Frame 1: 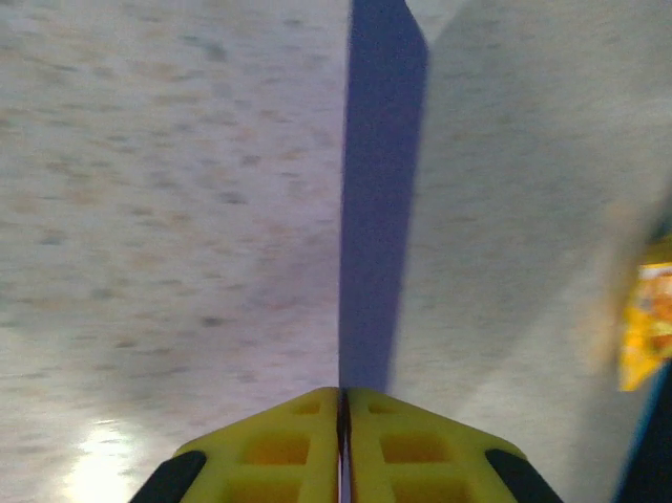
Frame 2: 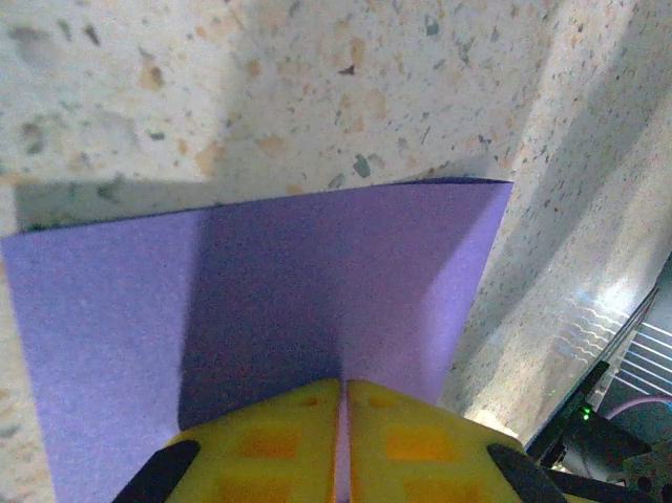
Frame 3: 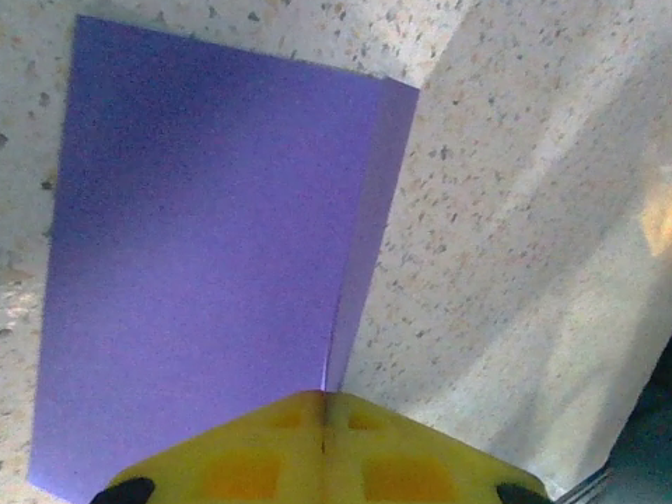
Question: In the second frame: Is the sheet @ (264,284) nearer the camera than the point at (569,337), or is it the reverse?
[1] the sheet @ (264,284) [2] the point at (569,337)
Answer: [1]

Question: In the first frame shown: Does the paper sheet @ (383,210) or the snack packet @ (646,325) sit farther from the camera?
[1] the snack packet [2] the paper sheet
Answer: [1]

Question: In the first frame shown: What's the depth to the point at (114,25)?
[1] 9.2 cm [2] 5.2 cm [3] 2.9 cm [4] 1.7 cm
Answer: [1]

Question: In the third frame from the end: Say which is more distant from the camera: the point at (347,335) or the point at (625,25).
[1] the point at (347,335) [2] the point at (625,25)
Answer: [2]

